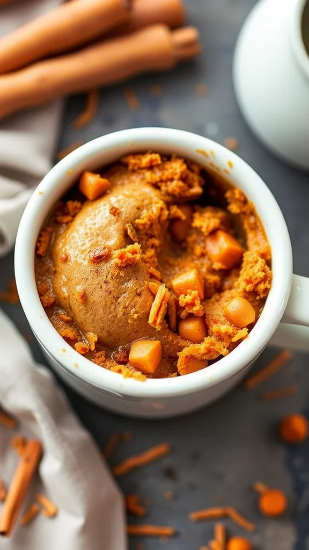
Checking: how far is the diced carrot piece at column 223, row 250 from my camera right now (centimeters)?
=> 28.8 centimeters
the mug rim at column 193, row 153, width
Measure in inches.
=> 3.2 inches
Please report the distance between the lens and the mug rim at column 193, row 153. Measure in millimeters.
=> 289 millimeters
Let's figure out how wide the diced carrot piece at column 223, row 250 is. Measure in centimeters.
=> 1.2 centimeters
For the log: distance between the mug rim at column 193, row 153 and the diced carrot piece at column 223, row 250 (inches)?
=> 1.2 inches
